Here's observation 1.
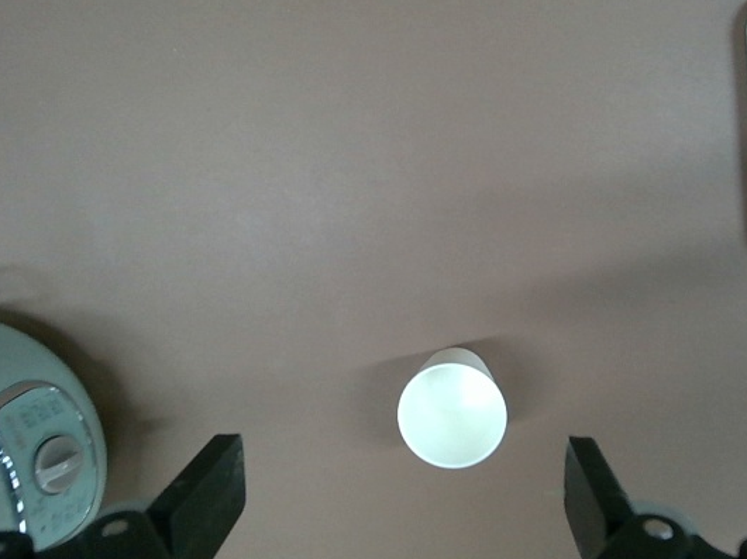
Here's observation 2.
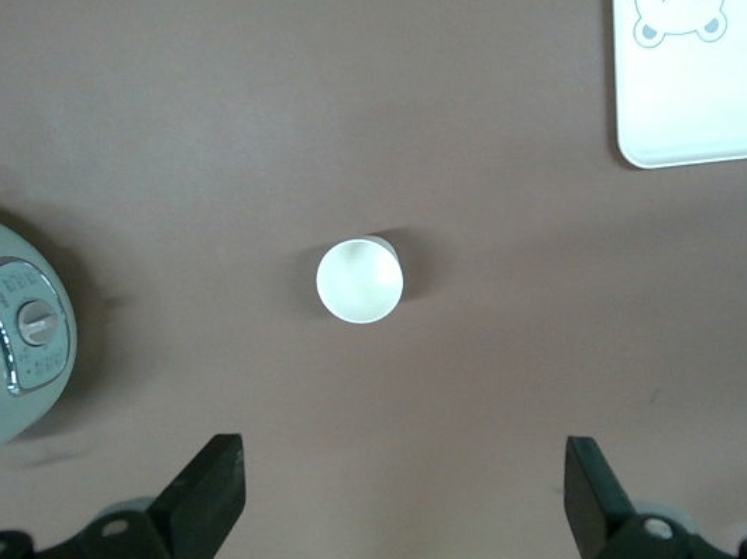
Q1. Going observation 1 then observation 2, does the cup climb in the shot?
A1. yes

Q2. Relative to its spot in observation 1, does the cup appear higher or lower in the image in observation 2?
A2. higher

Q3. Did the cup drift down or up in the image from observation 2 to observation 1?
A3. down

